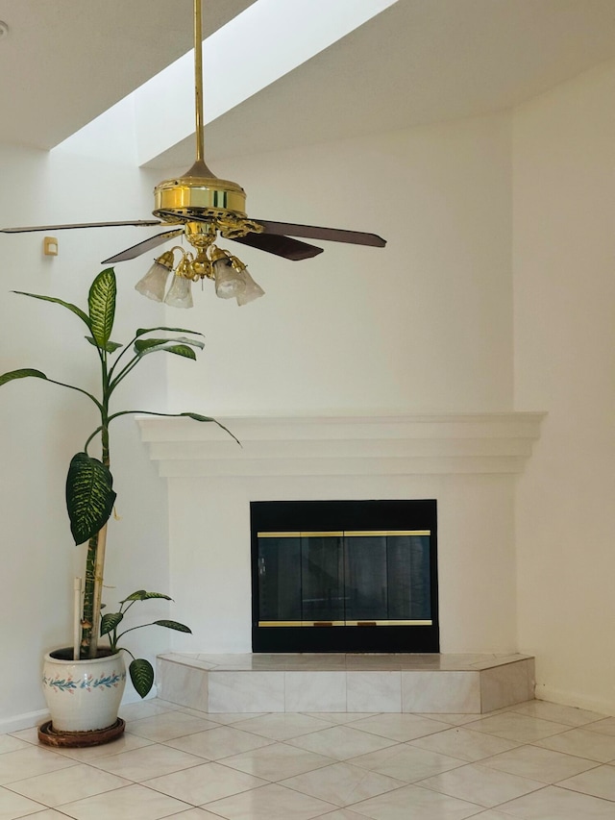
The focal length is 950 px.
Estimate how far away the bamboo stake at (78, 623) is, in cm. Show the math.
Edge pixels: (77, 577), (77, 660)
Actual span ≈ 34.7 cm
Span in pixels = 660 − 577 = 83 px
Distance from the camera = focal length × actual span / span in pixels = 950 × 34.7 / 83 = 397.2 cm
